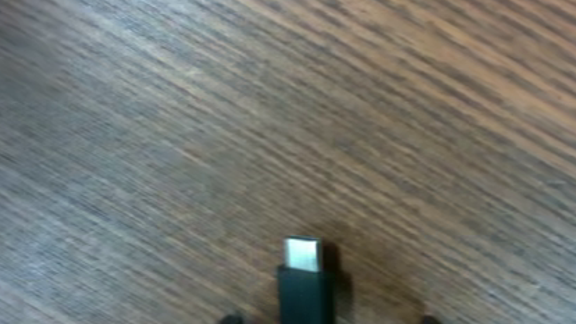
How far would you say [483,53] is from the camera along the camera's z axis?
8.4 cm

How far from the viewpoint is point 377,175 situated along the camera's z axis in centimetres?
9.1

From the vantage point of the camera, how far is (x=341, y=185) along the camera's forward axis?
0.09 metres

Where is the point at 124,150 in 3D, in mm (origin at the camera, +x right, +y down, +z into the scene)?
(-34, -2, 99)

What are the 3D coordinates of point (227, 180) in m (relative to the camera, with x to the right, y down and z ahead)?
(-0.012, 0.004, 0.096)

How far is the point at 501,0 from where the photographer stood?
8.3 centimetres

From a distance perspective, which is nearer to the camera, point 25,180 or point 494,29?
point 494,29

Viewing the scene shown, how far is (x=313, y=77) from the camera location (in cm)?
9.1

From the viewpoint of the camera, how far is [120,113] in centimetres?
9.8

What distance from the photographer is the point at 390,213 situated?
9.1 centimetres

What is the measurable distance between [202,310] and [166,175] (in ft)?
0.10

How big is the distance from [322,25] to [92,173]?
0.190 feet

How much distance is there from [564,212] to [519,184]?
1.1 cm

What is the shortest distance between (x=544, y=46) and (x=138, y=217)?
0.09 m

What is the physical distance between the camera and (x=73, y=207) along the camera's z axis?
0.337ft

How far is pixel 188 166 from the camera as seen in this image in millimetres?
97

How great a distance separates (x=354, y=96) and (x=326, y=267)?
0.04 m

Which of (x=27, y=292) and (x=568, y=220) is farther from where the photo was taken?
(x=27, y=292)

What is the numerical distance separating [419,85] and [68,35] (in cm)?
7.3

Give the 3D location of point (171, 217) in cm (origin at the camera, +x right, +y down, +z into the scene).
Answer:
(-2.5, 1.2, 9.9)
